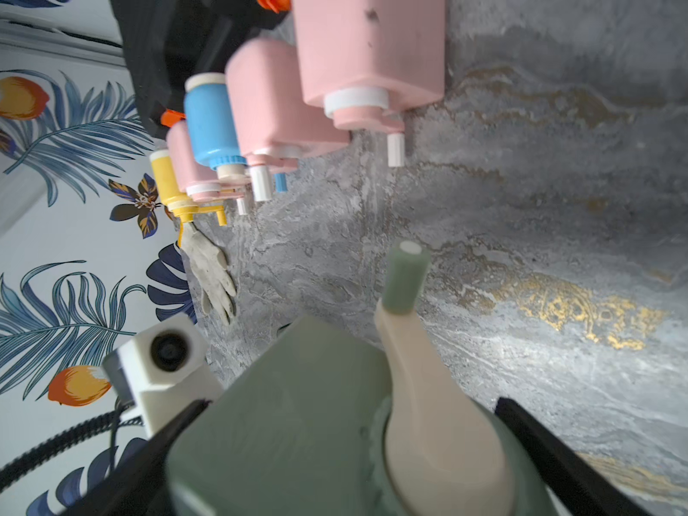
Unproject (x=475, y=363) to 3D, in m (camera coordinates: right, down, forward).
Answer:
(0.092, 0.068, 0.198)

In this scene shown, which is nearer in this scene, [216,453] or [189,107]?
[216,453]

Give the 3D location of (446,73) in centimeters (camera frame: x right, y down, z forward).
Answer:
(6.4, -10.7, 17.5)

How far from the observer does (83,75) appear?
2.050ft

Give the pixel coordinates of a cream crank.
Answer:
(406, 357)

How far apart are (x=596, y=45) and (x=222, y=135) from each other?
0.253 m

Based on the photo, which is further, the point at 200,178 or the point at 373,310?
the point at 200,178

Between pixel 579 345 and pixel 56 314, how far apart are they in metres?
0.791

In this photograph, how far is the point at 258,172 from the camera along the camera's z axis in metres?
0.176

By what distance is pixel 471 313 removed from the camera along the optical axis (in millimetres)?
193

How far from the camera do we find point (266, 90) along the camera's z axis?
0.611 feet

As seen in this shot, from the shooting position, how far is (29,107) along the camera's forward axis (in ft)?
1.872

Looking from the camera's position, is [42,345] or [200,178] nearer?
[200,178]

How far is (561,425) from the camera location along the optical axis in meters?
0.166

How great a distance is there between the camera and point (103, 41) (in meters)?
0.641

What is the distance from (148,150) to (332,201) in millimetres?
637

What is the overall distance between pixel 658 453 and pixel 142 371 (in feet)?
0.862

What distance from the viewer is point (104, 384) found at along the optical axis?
1.976 feet
